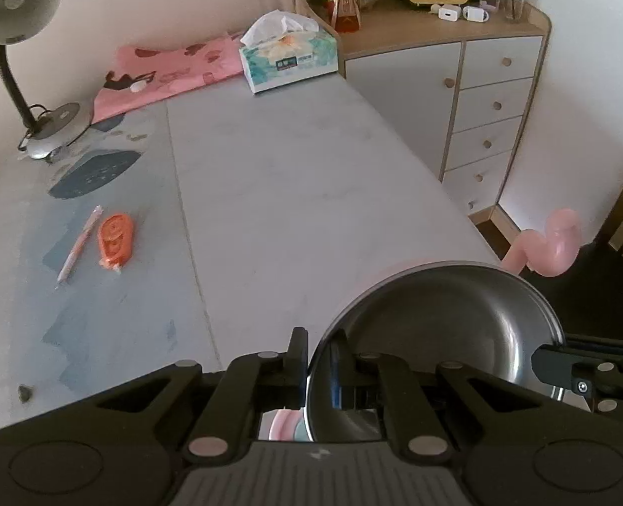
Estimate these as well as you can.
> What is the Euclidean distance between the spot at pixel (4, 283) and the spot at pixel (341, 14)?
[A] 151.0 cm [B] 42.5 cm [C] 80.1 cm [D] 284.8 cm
[C]
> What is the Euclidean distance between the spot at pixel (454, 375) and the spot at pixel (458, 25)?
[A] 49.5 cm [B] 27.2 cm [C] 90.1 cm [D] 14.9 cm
[C]
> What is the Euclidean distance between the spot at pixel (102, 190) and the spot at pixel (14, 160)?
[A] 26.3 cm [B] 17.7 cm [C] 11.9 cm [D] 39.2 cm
[D]
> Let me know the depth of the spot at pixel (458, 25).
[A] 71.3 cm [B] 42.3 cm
[A]
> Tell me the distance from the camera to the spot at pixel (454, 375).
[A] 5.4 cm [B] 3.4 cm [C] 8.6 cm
[C]
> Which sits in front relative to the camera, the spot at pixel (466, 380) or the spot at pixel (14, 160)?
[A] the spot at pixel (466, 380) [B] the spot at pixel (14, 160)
[A]
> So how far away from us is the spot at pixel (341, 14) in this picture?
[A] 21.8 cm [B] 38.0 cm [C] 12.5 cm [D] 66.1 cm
[D]
